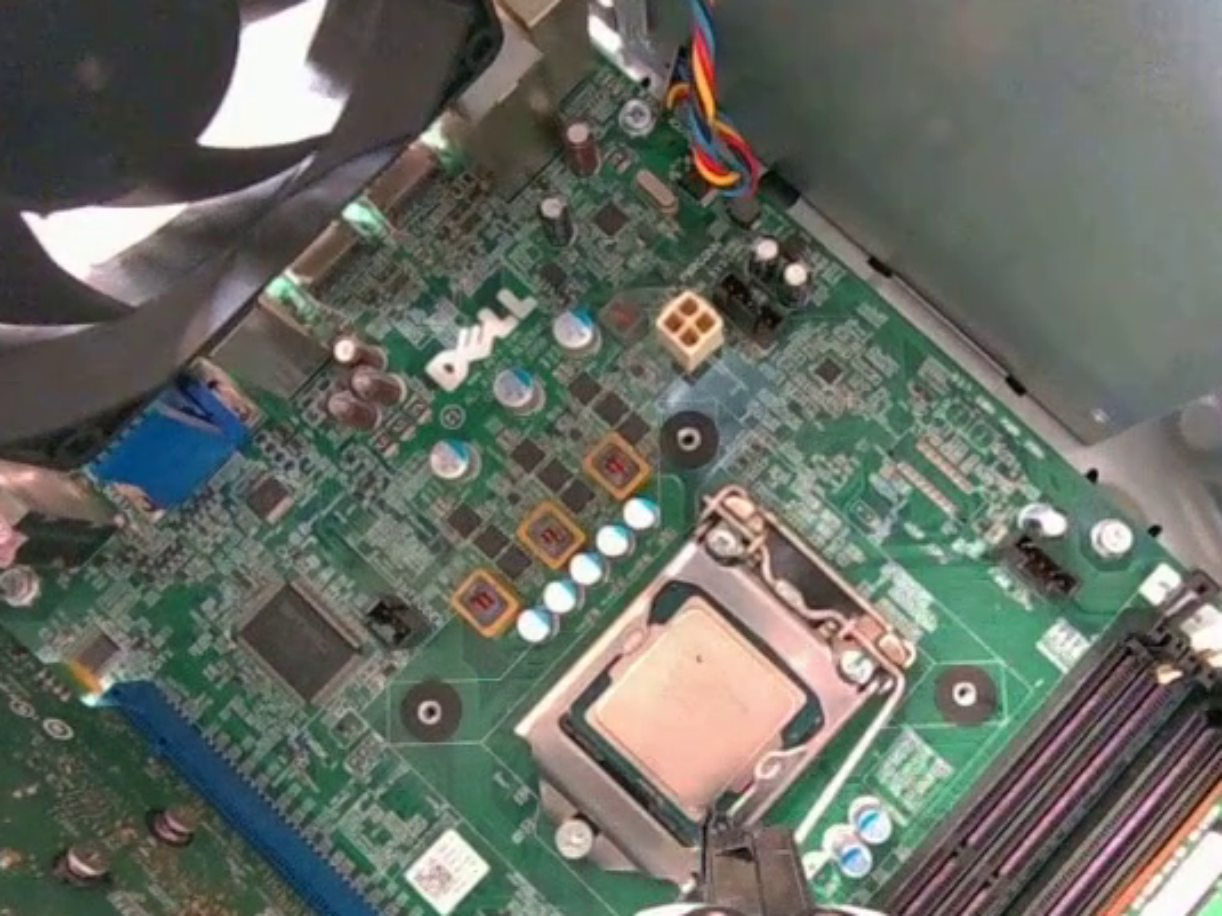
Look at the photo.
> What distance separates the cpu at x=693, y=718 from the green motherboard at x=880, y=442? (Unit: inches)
3in
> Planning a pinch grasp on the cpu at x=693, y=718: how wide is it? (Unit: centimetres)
3cm
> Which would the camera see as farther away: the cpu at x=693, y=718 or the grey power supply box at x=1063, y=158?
the cpu
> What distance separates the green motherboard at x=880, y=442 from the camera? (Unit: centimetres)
19cm
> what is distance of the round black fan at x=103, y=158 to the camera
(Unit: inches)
4in
